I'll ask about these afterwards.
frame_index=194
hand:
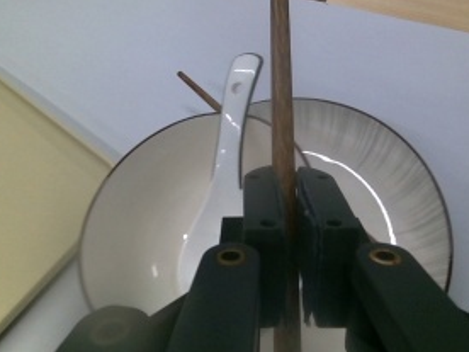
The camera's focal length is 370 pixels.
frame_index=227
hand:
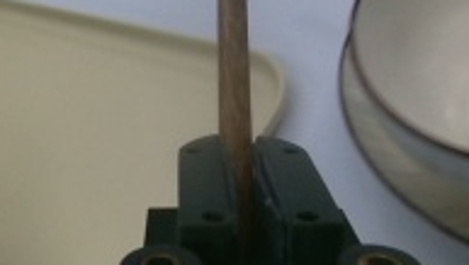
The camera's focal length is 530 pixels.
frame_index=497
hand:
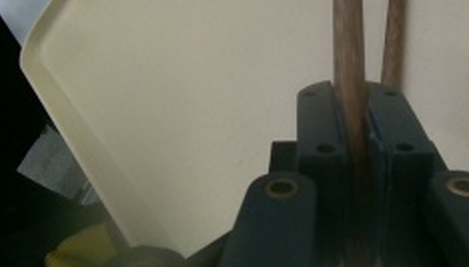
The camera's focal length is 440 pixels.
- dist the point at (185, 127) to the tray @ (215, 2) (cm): 7.6
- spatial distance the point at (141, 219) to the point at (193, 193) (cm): 3.1
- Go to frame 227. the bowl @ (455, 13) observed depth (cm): 20.7
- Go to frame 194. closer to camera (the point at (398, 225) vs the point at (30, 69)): point at (398, 225)
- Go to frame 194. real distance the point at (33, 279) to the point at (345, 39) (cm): 29.6
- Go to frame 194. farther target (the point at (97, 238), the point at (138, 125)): point at (138, 125)
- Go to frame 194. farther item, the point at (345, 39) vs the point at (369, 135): point at (345, 39)
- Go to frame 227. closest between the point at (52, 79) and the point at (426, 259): point at (426, 259)
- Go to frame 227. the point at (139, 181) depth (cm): 27.5
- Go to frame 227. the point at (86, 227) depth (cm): 27.0
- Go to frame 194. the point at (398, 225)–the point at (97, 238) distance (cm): 15.5
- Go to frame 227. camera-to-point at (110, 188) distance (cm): 28.0
